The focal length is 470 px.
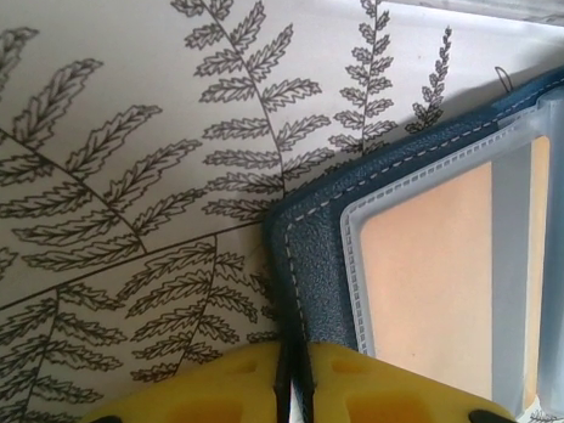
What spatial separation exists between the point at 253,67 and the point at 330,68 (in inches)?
0.58

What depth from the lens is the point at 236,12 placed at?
0.068 meters

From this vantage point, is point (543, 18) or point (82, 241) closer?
point (82, 241)

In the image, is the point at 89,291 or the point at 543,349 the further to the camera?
the point at 543,349

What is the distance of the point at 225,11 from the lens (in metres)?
0.067

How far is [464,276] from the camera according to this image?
0.354 ft

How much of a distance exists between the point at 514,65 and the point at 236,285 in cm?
8.0

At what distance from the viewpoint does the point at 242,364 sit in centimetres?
8.1

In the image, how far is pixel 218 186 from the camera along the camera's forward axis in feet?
0.248

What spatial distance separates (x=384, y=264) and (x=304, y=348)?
0.022 metres

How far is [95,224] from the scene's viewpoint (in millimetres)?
67

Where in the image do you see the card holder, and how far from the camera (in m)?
(304, 243), 0.082 m

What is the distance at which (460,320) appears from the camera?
0.113m

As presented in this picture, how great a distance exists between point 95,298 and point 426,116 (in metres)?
0.070

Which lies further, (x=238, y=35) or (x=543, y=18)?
(x=543, y=18)

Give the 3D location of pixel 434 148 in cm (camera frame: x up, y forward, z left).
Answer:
(1.2, 9.2, -3.0)

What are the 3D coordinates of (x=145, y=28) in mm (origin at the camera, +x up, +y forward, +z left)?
(24, 62, 18)

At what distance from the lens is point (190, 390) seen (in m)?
0.073
